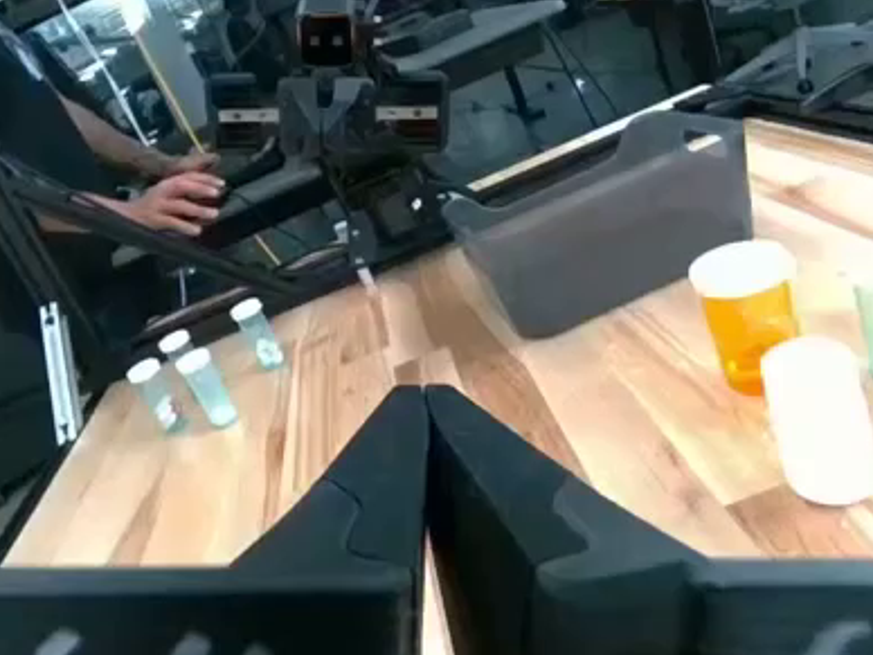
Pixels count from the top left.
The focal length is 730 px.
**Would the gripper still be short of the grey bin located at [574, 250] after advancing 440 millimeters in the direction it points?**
No.

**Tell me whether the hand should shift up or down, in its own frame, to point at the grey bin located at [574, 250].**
Down.

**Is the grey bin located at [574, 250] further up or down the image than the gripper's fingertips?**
Up.

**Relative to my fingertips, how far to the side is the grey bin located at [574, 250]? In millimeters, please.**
124 millimeters right.

